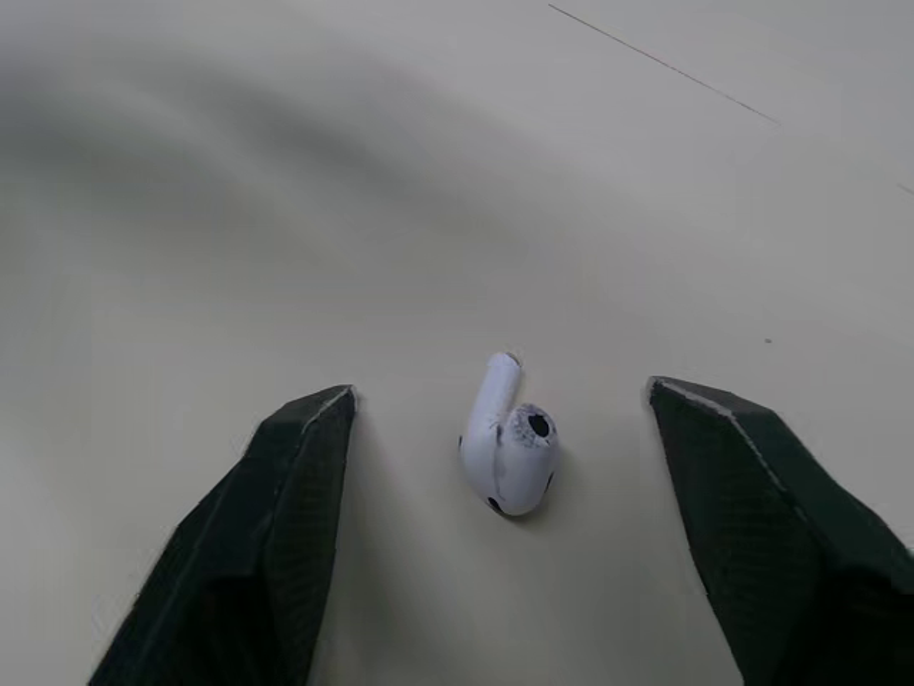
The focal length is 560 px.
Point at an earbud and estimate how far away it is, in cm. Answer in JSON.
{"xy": [509, 453], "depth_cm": 8.8}
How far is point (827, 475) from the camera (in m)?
0.065
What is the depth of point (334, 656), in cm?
8.1
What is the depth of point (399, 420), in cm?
10.2
